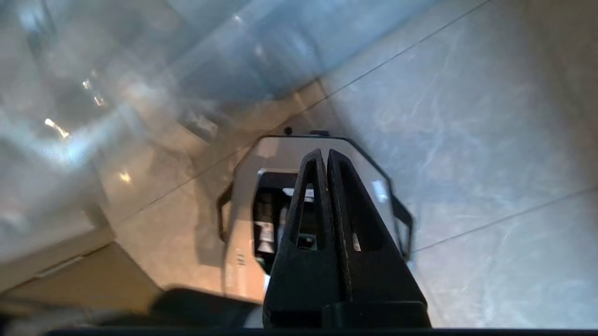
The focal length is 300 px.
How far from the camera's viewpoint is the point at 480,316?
1001 mm

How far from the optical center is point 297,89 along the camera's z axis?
35.97 inches

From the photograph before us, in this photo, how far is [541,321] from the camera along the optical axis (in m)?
0.945
